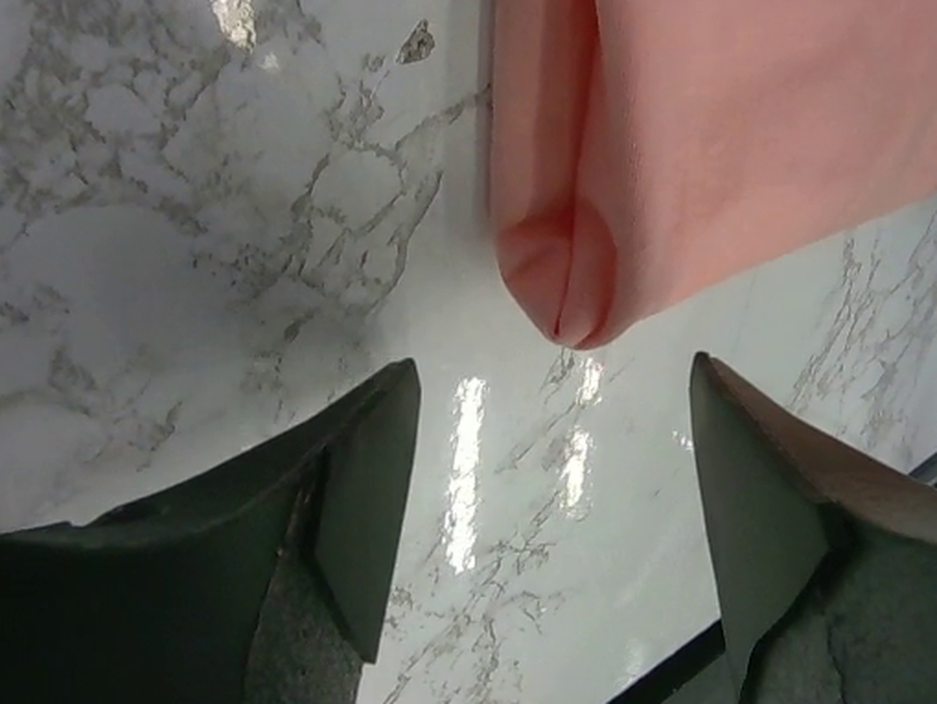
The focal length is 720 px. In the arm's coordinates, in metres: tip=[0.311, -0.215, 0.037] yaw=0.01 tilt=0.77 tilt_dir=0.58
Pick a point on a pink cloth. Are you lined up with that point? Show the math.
Pink cloth: pixel (759, 39)
Spot straight below the gripper: (475, 323)
Error right in the image ≈ 0.061 m
Error up in the image ≈ 0.060 m
Image right, in the arm's axes = (cos(yaw), sin(yaw)) = (cos(0.01), sin(0.01)) = (1.000, 0.010)
Image up, in the arm's axes = (-sin(yaw), cos(yaw)) = (-0.010, 1.000)
Move = error right × image right + error up × image up = 0.061 × (1.000, 0.010) + 0.060 × (-0.010, 1.000) = (0.060, 0.061) m
New position = tip + move = (0.311, -0.215) + (0.060, 0.061) = (0.371, -0.154) m
Distance to move = √(0.060² + 0.061²) = 0.086 m
Lined up (within 0.02 m)? 0.086 ≥ 0.02, so no
